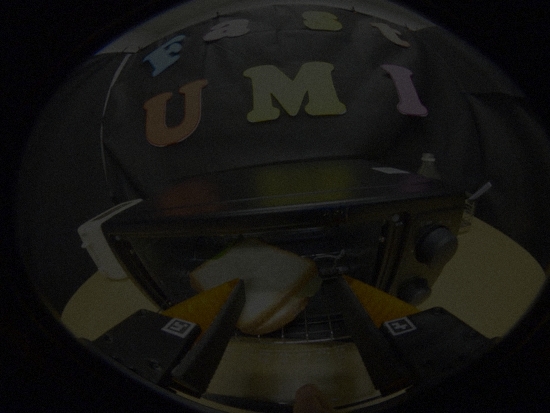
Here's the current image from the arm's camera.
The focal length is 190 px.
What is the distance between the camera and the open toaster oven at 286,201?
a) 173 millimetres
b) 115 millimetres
b
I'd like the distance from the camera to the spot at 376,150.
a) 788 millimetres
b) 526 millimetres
b
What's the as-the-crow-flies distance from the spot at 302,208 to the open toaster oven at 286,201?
15 millimetres
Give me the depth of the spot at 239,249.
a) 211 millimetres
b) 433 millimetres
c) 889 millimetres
a
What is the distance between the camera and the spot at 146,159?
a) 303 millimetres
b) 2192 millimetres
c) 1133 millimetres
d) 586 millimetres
d
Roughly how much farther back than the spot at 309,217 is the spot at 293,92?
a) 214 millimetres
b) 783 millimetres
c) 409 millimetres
c
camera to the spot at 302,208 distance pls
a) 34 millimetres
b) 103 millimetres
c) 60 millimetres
b
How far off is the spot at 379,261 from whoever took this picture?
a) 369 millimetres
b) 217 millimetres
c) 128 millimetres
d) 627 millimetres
c
